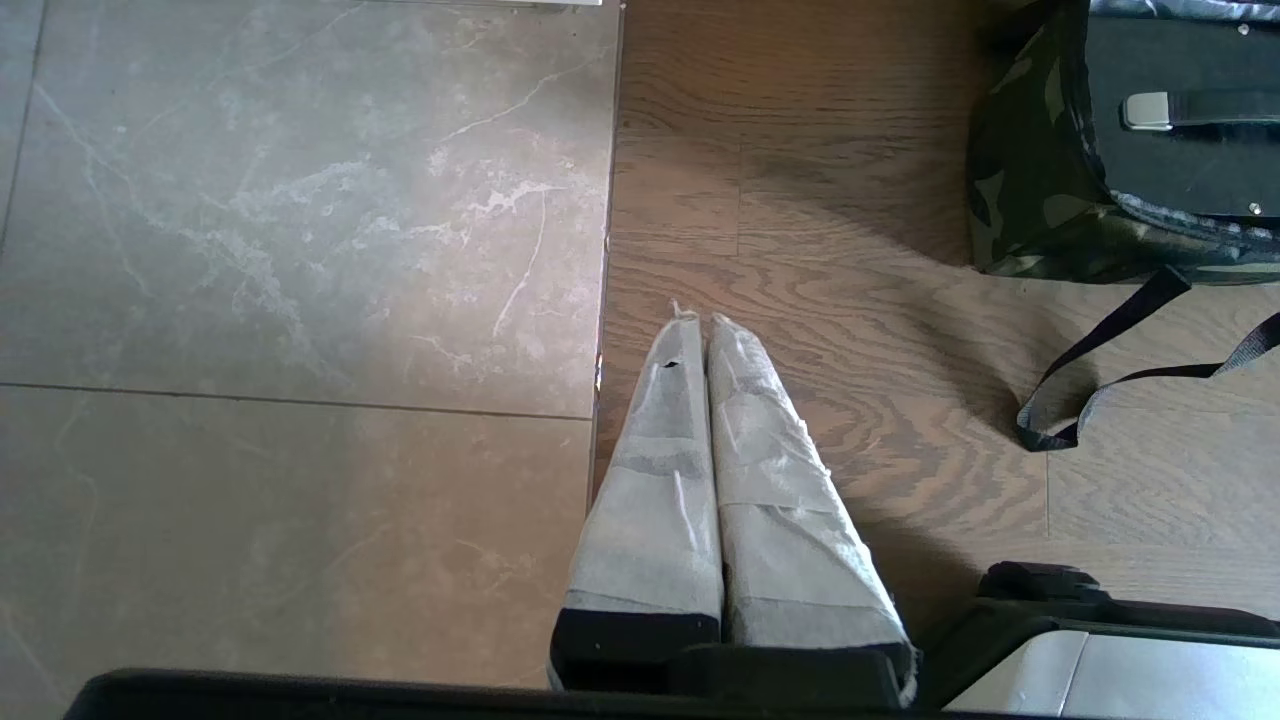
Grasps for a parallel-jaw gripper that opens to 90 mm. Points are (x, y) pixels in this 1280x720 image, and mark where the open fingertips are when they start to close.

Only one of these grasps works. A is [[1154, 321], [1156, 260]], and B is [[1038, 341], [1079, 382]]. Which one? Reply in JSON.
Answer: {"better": "B", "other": "blocked"}

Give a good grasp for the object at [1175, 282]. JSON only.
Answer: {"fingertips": [[1125, 285], [1175, 305]]}

